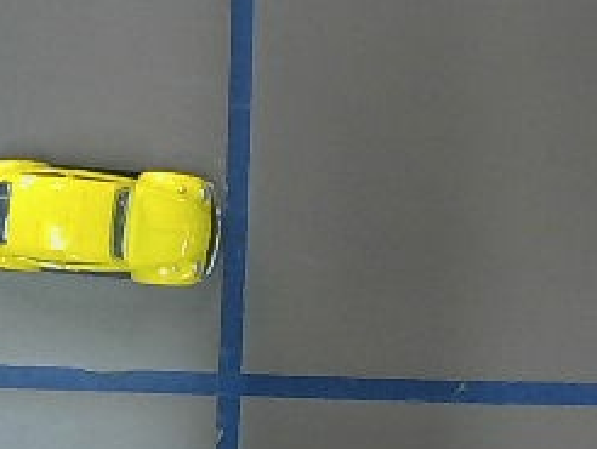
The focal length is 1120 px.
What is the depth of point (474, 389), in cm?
48.9
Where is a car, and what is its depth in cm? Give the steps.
Pixel: (30, 214)
Opposite edges: (82, 274), (92, 167)
Span in the image = √((92 - 82)² + (274 - 167)²) = 107 px
Real span ≈ 4.5 cm
Depth = focal length · real span / span in the image = 1120 · 4.5 / 107 = 47.1 cm
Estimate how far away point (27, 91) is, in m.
0.489
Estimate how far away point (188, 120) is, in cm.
48.9
